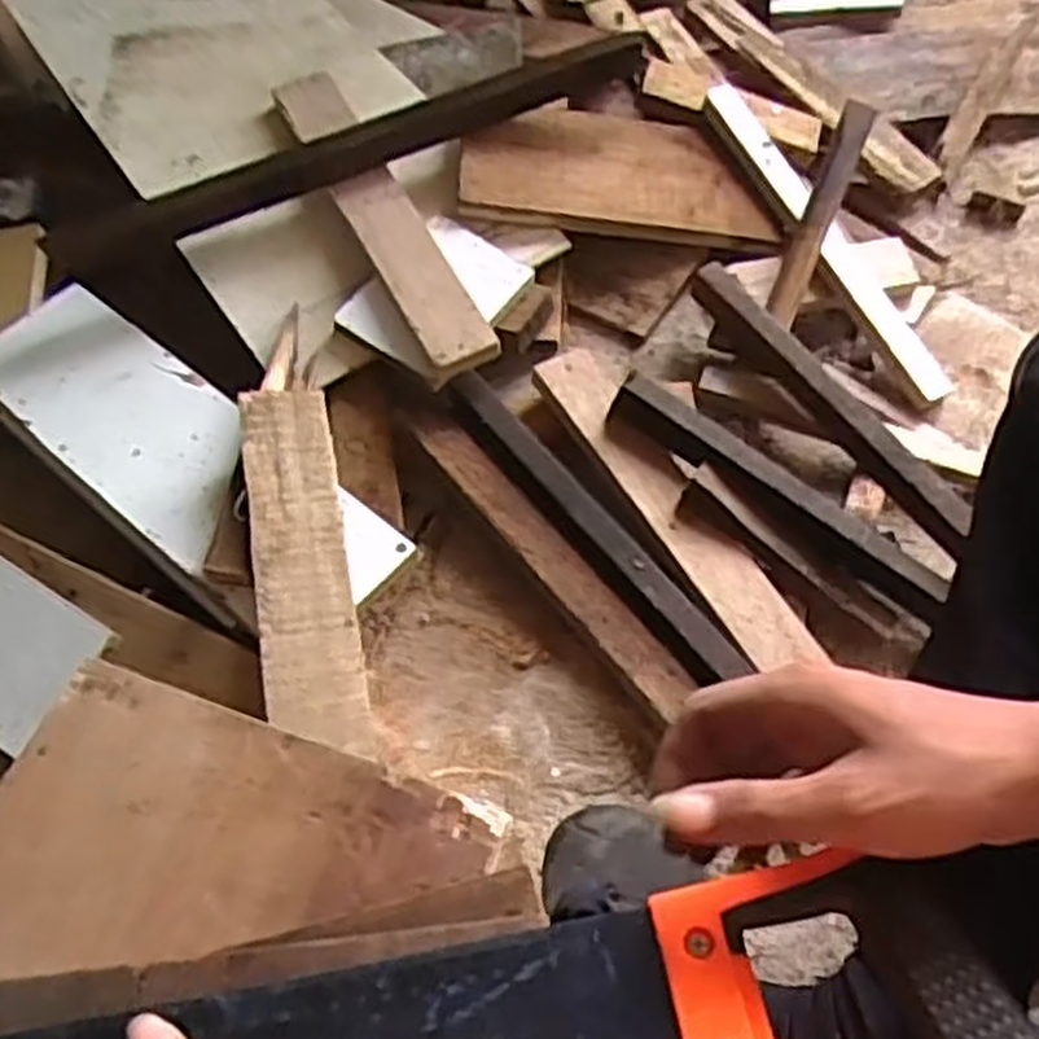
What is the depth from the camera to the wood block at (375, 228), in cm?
83.3
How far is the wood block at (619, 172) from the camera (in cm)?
89.0
